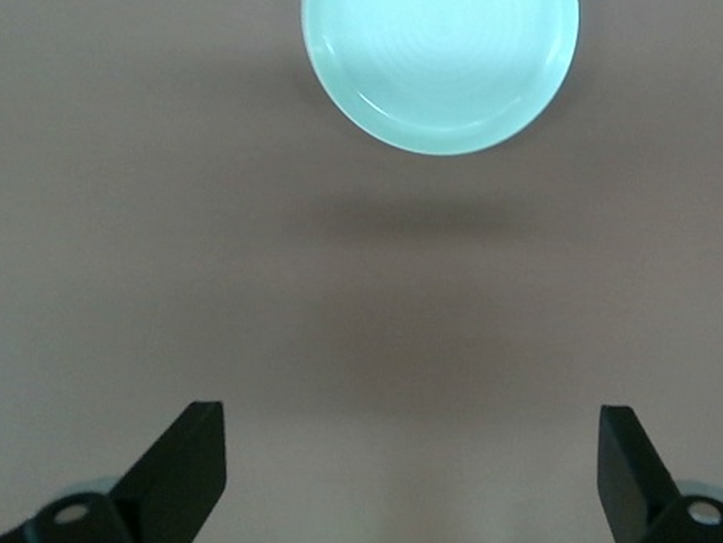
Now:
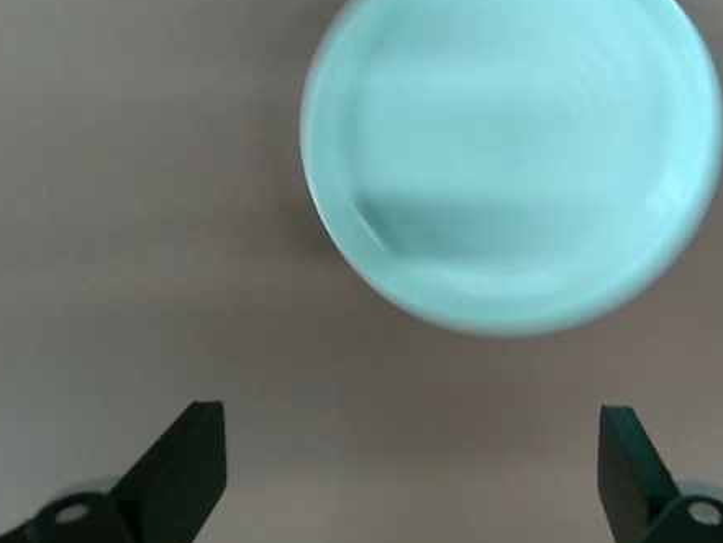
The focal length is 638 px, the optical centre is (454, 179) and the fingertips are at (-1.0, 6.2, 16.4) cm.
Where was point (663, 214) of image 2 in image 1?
[554, 73]
